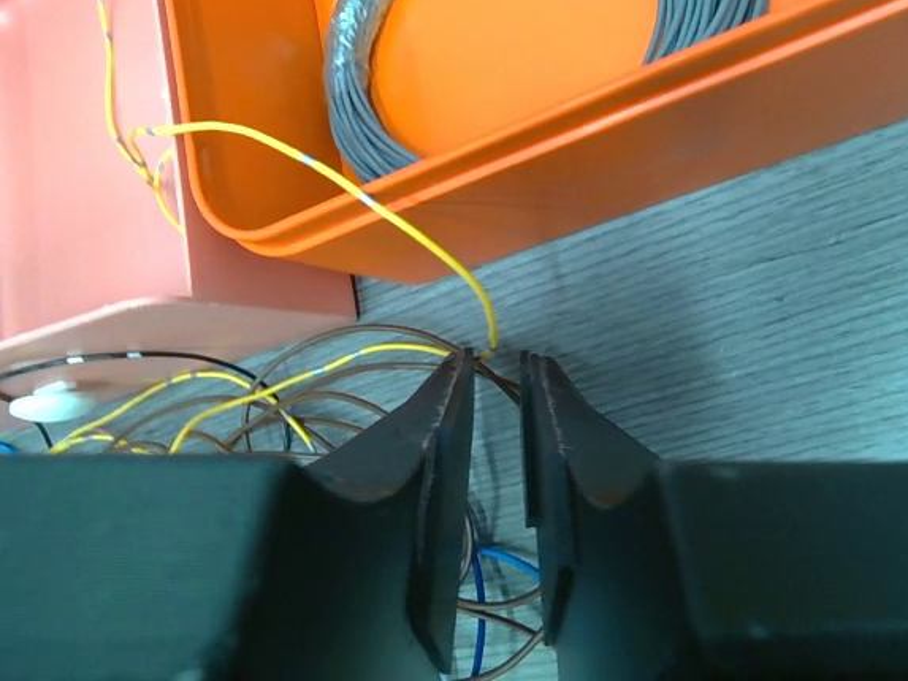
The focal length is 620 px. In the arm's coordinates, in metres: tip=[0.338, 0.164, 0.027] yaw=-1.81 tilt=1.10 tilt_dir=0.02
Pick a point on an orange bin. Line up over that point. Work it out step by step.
Orange bin: pixel (512, 79)
Spot straight below the gripper: (514, 376)
Error right in the picture ≈ 0.001 m
Error up in the picture ≈ 0.080 m
Picture right, in the arm's axes = (cos(yaw), sin(yaw)) = (cos(-1.81), sin(-1.81)) = (-0.237, -0.972)
Picture up, in the arm's axes = (-sin(yaw), cos(yaw)) = (0.972, -0.237)
Move = error right × picture right + error up × picture up = 0.001 × (-0.237, -0.972) + 0.080 × (0.972, -0.237) = (0.078, -0.020) m
Target = tip + move = (0.338, 0.164) + (0.078, -0.020) = (0.416, 0.144) m
Distance to move = √(0.078² + (-0.020)²) = 0.081 m
Lined up before moving (within 0.02 m)? 0.081 ≥ 0.02, so no
